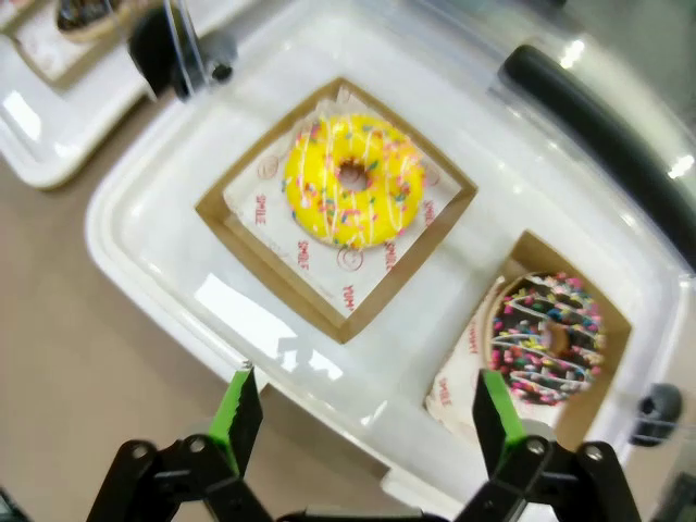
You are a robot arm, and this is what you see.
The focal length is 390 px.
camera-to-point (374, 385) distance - 259 millimeters
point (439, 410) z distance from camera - 249 millimeters
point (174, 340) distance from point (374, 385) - 143 millimeters
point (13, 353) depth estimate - 236 millimeters
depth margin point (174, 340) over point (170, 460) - 168 millimeters
